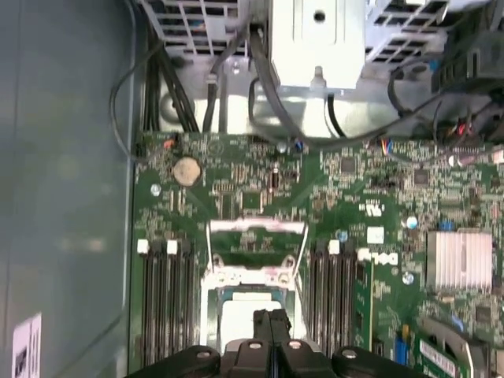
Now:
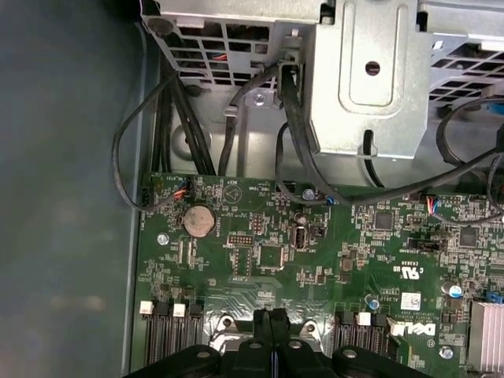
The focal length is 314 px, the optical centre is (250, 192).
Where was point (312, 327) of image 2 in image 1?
[291, 262]
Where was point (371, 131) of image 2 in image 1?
[320, 67]
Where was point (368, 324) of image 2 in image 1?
[337, 251]
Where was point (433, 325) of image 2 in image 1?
[396, 255]
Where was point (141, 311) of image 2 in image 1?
[138, 251]
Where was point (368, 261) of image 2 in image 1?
[336, 202]
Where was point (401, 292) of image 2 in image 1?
[366, 227]
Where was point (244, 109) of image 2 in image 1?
[223, 78]
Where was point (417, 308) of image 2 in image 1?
[381, 241]
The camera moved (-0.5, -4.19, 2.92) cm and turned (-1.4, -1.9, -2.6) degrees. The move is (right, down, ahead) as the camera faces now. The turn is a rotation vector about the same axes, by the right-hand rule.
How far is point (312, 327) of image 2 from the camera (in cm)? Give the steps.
Match in image 1: (291, 262)
Lens distortion: small
Without the rotation = (291, 262) rotated by (1.4, 1.9, 2.6) degrees = (298, 256)
Parallax in y = 256 − 327 = -71 px
Pixels from centre = 256 − 192 = 64 px
Depth = (focal length × move down − pixels from centre × move ahead) / parallax = (314 × (-4.19) − 64 × 2.92) / (-71) = (-1315.66 − 186.88) / (-71) = -1502.54 / (-71) = 21.2 cm
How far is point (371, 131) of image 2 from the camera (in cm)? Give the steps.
Match in image 1: (320, 67)
Lens distortion: small
Without the rotation = (320, 67) rotated by (1.4, 1.9, 2.6) degrees = (338, 61)
Parallax in y = 61 − 131 = -70 px
Pixels from centre = 61 − 192 = -131 px
Depth = (focal length × move down − pixels from centre × move ahead) / parallax = (314 × (-4.19) − (-131) × 2.92) / (-70) = (-1315.66 − (-382.52)) / (-70) = -933.14 / (-70) = 13.3 cm
